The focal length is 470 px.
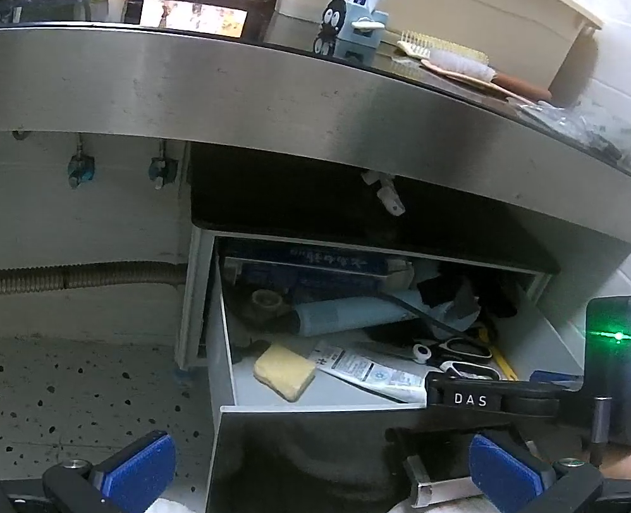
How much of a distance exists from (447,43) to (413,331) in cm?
35.3

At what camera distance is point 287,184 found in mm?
530

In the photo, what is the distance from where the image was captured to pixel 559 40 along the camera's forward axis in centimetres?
52.9

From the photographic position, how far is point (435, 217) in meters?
0.573

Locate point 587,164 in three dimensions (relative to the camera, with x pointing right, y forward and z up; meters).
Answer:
(0.258, 0.395, 0.097)

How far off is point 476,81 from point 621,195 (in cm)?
19.8

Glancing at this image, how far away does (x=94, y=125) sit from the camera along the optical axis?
0.282 meters

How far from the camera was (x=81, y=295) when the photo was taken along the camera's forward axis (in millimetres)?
967

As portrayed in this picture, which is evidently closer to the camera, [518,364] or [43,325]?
[518,364]

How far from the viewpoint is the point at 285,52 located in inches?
11.33

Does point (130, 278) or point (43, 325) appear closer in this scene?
point (130, 278)

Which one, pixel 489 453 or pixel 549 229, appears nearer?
pixel 489 453

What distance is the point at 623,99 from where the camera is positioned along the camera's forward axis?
1.675ft

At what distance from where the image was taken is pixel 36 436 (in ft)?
2.581

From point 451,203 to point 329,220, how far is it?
0.709 ft

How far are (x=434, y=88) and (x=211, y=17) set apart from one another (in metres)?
0.186

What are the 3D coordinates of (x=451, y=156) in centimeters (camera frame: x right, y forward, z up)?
(10.7, 36.2, 8.2)
